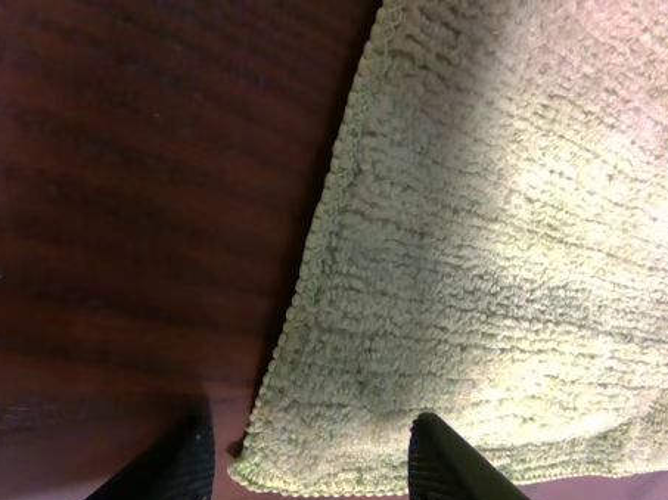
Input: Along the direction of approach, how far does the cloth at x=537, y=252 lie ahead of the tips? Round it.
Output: 0.04 metres in the pointing direction.
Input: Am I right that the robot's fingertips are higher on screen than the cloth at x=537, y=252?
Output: No.
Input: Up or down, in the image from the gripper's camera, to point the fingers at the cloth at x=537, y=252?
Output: Up, toward the cloth at x=537, y=252.
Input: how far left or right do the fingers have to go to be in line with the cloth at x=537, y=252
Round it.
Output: Best guess: 0.06 metres right.
